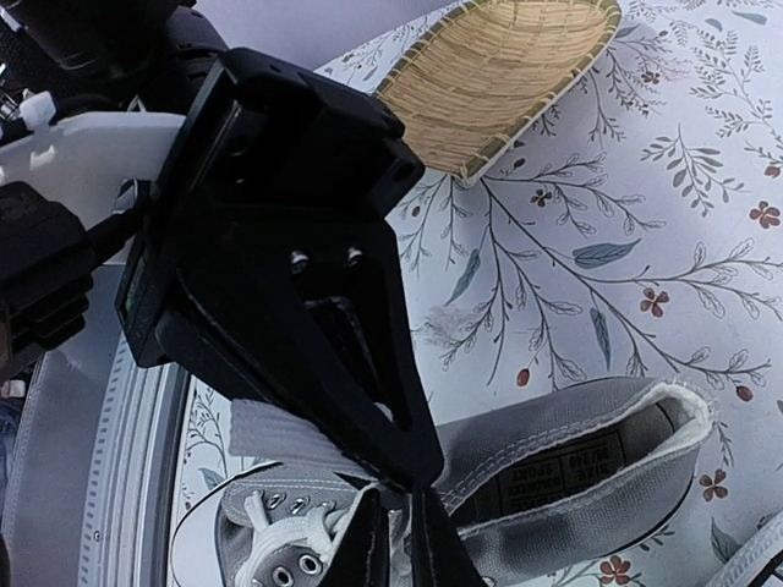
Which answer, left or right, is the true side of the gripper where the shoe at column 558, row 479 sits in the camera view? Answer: right
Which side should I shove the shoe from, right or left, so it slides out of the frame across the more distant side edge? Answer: right
